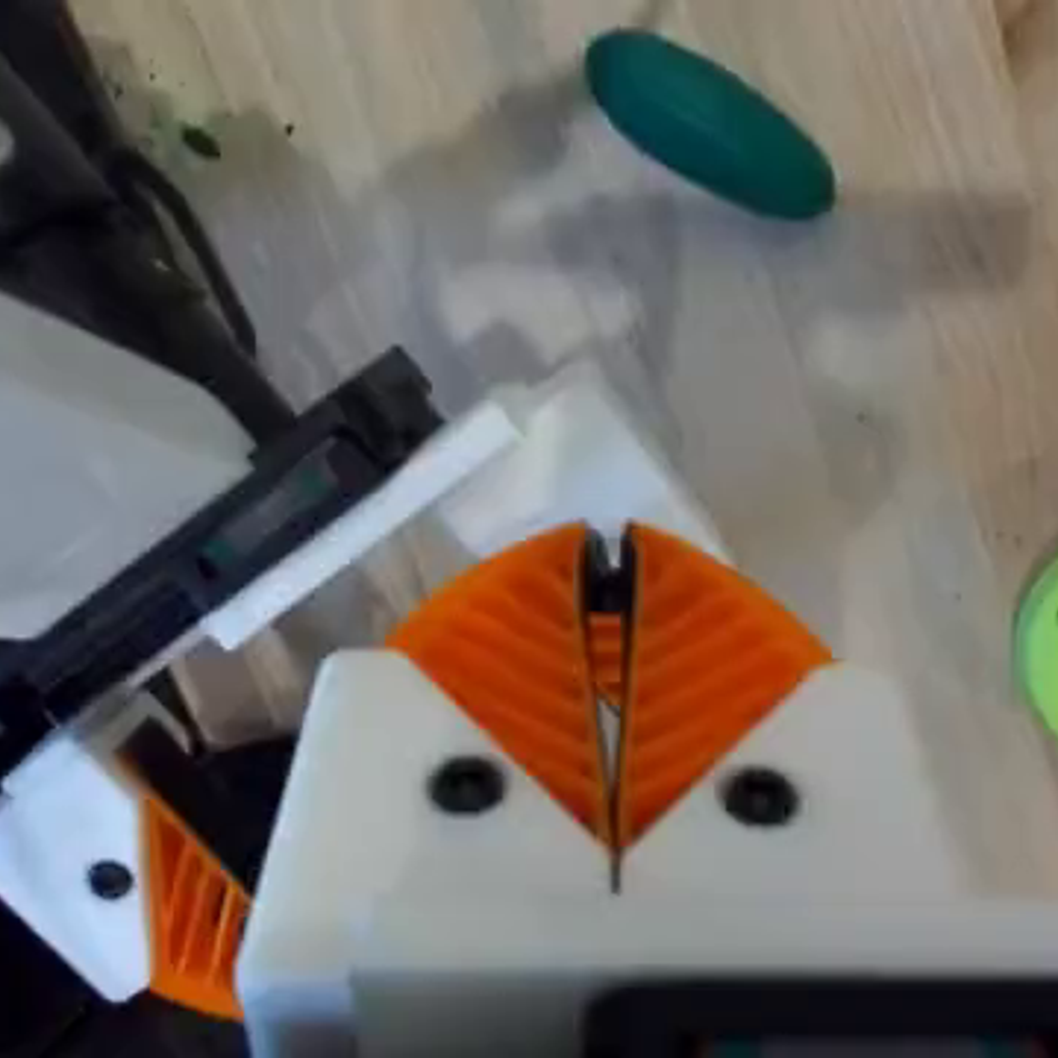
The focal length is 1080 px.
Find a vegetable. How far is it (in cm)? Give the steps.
Location: (706, 124)
Edge pixels: (586, 52), (833, 200)
Span in the image = √((833 - 586)² + (200 - 52)²) = 288 px
Real span ≈ 9.0 cm
Depth = focal length · real span / span in the image = 1080 · 9.0 / 288 = 33.8 cm
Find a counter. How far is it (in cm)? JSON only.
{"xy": [897, 383], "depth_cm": 37.4}
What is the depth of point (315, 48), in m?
0.36
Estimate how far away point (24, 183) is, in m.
0.20
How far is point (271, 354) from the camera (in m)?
0.39
